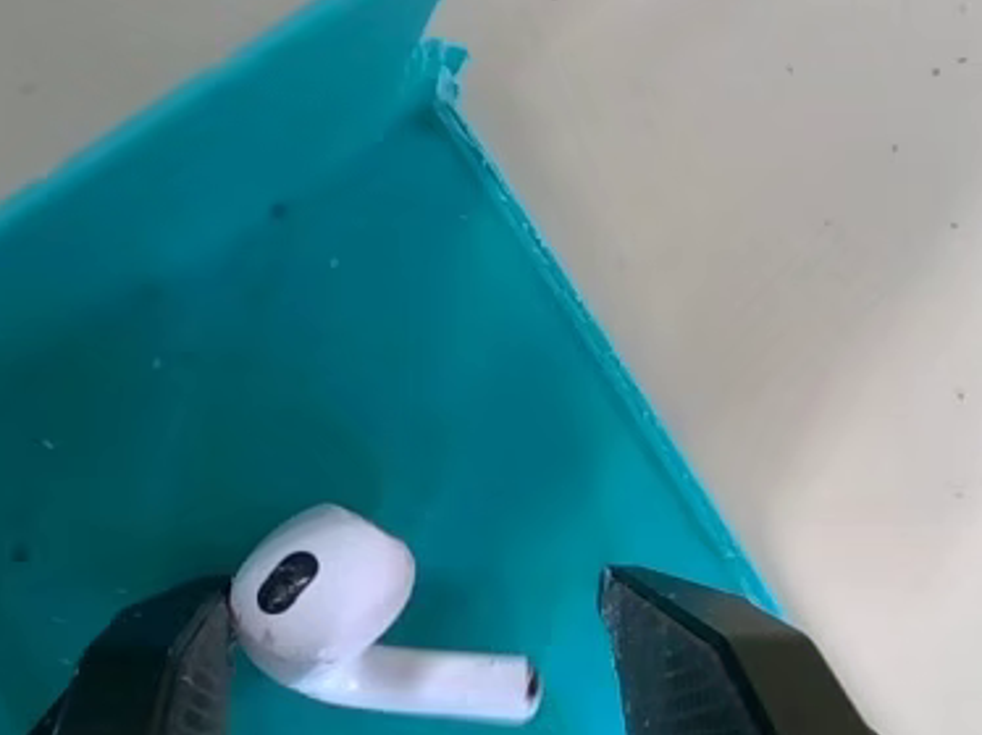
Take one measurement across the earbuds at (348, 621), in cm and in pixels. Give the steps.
Actual span ≈ 2.6 cm
Opposite edges: (264, 542), (451, 718)
Span in pixels = √((451 − 264)² + (718 − 542)²) = 257 px
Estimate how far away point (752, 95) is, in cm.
11.5
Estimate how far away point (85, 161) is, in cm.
7.3
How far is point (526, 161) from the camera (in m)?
0.110
